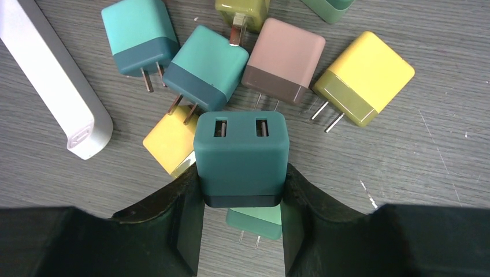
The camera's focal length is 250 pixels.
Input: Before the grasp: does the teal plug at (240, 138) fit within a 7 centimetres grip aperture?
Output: Yes
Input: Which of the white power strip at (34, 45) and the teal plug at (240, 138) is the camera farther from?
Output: The white power strip
